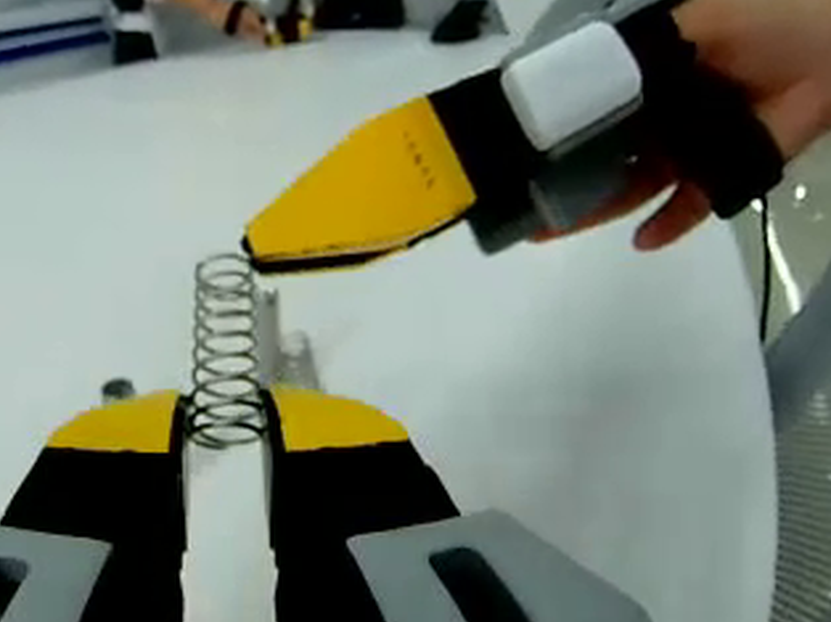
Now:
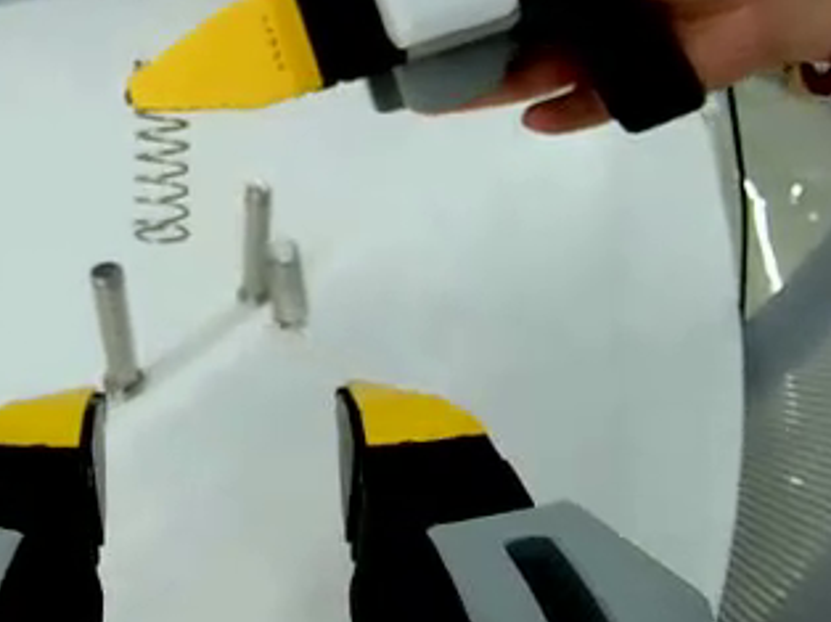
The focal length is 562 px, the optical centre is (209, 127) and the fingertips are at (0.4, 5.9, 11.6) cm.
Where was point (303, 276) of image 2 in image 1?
[315, 367]
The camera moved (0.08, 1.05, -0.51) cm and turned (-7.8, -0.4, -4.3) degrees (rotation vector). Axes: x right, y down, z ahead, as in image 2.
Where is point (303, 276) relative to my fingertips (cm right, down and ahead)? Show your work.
Same point in image 1: (315, 367)
Lens distortion: too large to triangulate
Depth ≈ 25.7 cm
Right of the camera ≈ 4.4 cm
Down from the camera ≈ 7.0 cm
From the fingertips = (right, down, depth) − fingertips = (4.4, 7.0, 25.7) − (0.4, 5.9, 11.6) = (4.0, 1.1, 14.1) cm
Between the fingers? no
